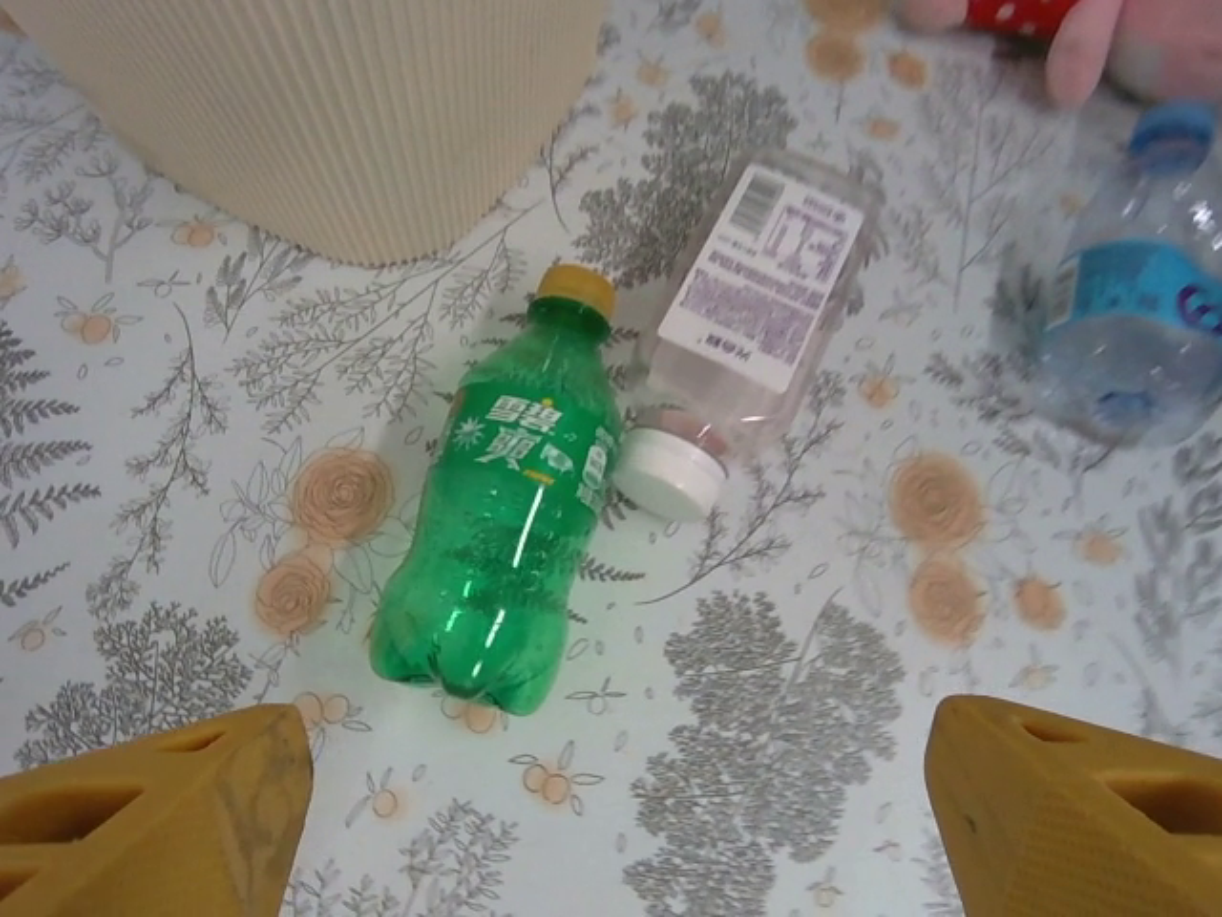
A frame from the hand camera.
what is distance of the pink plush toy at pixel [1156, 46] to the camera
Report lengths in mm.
351 mm

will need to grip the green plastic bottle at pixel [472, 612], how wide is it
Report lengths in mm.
56 mm

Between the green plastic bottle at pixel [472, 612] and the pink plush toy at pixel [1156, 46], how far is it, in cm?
40.4 cm

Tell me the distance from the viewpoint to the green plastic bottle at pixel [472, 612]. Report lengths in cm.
22.6 cm

